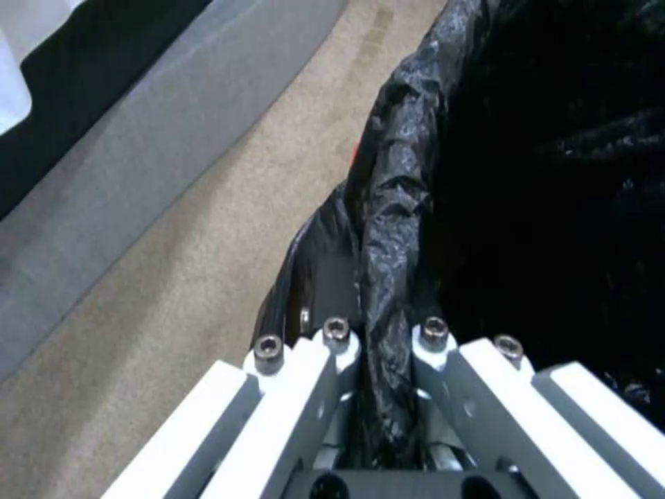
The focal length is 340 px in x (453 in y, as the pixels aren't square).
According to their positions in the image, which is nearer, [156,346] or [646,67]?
[646,67]

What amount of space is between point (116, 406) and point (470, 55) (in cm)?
48.2

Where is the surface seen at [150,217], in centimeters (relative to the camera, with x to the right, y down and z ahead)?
(-28.7, -3.7, 52.9)

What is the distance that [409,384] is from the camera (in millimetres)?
90

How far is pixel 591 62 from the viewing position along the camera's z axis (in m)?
0.164

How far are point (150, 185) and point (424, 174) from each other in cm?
49.1

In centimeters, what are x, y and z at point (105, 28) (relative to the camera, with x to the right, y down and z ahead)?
(-21.8, -15.8, 32.1)

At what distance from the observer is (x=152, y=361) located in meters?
0.450

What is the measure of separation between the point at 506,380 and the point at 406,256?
0.039m

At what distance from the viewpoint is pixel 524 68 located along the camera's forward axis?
163 millimetres

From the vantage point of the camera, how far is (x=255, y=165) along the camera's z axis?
0.622 metres

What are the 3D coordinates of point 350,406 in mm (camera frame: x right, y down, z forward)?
(5, 34, 96)

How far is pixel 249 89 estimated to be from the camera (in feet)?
1.978

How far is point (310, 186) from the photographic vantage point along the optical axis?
0.611 m

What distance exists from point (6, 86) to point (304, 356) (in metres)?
0.278

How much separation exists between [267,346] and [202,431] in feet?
0.087

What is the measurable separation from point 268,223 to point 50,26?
34.3 centimetres

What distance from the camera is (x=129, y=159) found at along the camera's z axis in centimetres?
44.4

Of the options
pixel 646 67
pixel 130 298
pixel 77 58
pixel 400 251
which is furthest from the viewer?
pixel 130 298

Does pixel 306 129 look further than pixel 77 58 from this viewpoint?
Yes

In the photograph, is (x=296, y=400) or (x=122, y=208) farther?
(x=122, y=208)

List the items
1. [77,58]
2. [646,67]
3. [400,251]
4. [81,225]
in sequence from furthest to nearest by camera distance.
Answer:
[81,225] > [77,58] > [646,67] > [400,251]

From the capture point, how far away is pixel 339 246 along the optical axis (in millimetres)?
123
